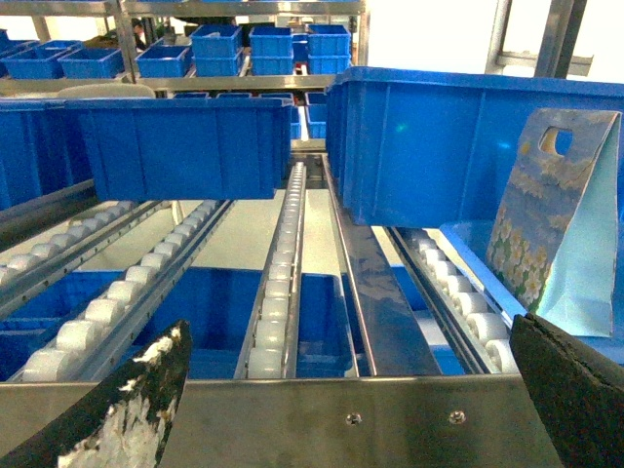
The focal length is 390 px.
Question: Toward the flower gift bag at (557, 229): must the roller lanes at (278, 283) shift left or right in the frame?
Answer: right

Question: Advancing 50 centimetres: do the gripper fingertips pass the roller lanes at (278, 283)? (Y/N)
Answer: Y

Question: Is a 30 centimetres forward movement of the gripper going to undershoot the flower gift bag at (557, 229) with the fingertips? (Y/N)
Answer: N

